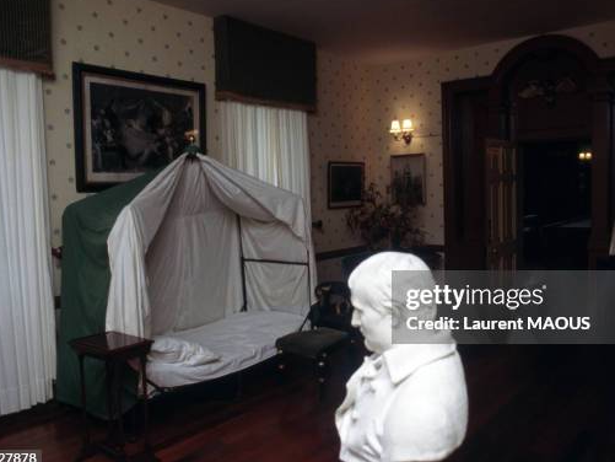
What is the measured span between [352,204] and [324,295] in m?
2.34

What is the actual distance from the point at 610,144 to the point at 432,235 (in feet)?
7.38

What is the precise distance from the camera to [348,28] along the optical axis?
17.8 ft

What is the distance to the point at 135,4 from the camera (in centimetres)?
445

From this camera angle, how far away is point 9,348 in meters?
3.84

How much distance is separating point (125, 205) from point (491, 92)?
13.8 ft

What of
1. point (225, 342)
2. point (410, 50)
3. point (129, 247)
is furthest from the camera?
point (410, 50)

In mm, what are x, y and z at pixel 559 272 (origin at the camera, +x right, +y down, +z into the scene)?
(2952, 482, 6267)

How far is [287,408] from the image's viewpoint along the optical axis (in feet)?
12.6

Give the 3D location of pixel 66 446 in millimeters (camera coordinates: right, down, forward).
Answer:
(-1455, 1304, 3344)

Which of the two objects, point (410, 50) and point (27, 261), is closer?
point (27, 261)

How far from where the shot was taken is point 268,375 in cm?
450

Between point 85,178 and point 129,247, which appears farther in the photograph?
point 85,178

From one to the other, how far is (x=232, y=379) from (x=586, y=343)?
3488 mm

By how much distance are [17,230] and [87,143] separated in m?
0.82

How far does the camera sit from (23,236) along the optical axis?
12.7ft

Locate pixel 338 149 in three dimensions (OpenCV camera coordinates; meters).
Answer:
(0.38, -1.01, 6.65)

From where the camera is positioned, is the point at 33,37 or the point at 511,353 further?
the point at 511,353

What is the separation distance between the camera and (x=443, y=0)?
4653mm

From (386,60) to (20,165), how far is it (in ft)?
14.9

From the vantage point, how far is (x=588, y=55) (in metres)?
5.17

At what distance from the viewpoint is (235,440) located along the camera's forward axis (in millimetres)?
3367

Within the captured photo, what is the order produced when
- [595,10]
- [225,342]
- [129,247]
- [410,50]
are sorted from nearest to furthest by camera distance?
[129,247], [225,342], [595,10], [410,50]
